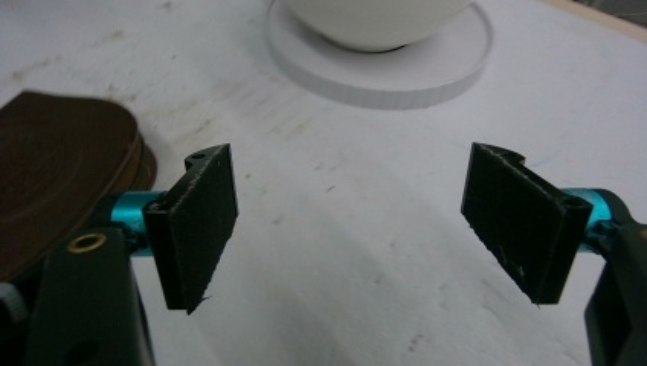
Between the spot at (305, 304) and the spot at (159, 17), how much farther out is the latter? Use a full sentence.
Behind the spot at (305, 304), at a greater camera distance, sits the spot at (159, 17), by 0.122m.
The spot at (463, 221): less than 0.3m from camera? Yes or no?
yes
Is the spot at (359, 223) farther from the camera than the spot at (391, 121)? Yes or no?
no
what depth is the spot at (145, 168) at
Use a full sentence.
Looking through the camera, the spot at (145, 168) is about 0.163m away.
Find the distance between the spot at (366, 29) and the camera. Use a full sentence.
The depth of the spot at (366, 29) is 0.184m.
